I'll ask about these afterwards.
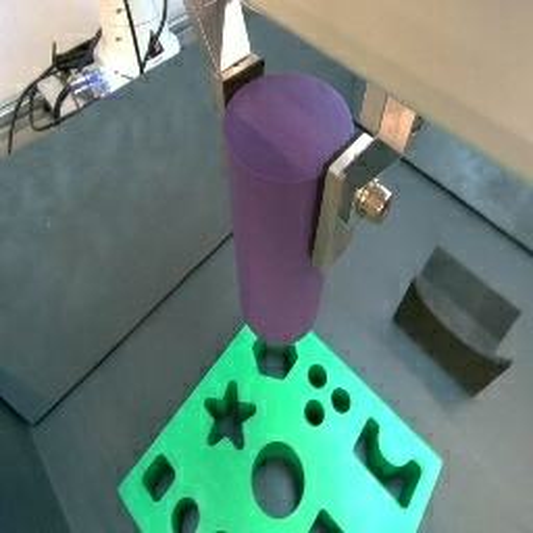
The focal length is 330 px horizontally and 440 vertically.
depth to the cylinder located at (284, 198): 11.3 cm.
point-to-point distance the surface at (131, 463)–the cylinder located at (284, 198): 34.3 cm.
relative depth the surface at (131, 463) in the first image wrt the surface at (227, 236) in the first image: -14.7 cm.
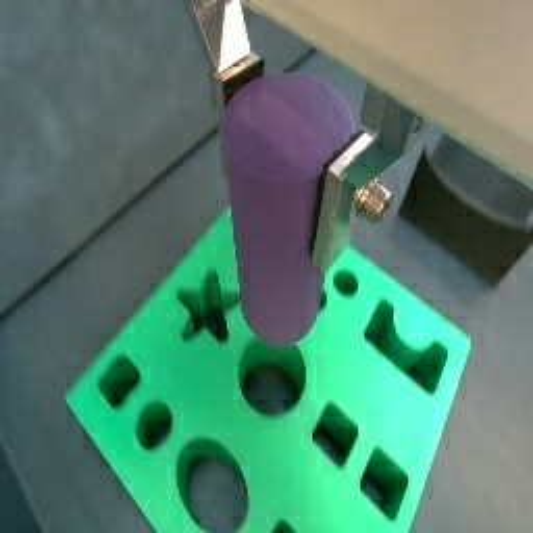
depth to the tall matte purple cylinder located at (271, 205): 11.5 cm.
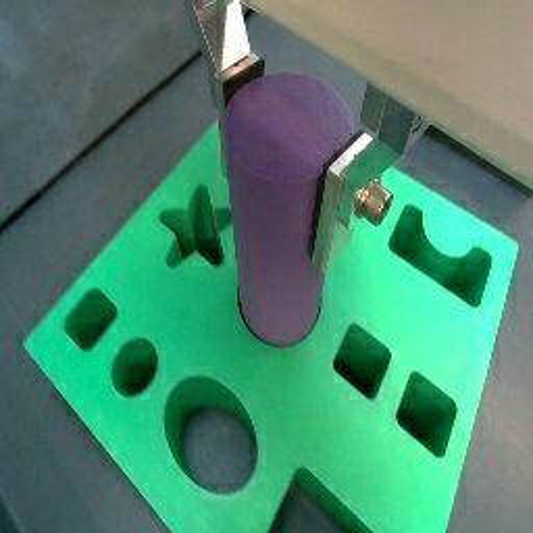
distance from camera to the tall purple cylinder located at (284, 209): 11.6 cm.
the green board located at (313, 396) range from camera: 17.5 cm.
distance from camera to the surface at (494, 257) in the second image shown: 32.6 cm.
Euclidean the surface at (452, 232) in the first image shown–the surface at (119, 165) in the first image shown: 49.7 cm.
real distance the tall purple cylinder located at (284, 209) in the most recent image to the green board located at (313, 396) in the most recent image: 9.2 cm.
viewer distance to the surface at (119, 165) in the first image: 40.0 cm.
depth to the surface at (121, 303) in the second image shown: 32.8 cm.
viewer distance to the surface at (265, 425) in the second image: 23.0 cm.
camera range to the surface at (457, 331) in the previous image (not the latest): 26.5 cm.
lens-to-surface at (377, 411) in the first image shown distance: 34.2 cm.
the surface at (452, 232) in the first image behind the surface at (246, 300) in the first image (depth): 34.7 cm.
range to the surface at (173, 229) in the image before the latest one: 36.8 cm.
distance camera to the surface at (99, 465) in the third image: 20.5 cm.
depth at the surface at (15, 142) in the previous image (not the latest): 30.7 cm.
